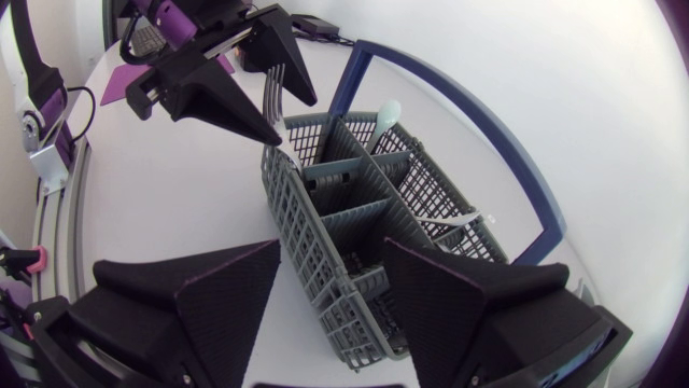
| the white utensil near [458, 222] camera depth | 19.9cm |
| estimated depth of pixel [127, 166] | 27.0cm |
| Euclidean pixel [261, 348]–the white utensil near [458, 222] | 21.8cm |
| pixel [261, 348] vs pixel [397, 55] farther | pixel [261, 348] |
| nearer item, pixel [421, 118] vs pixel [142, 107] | pixel [142, 107] |
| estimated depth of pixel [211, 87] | 12.5cm |
